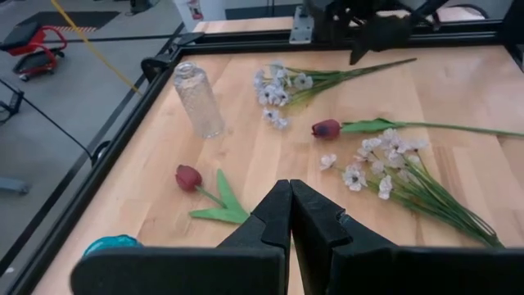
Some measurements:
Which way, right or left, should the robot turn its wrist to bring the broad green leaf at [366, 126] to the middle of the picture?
Right.
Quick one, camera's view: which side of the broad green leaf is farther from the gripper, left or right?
Right.
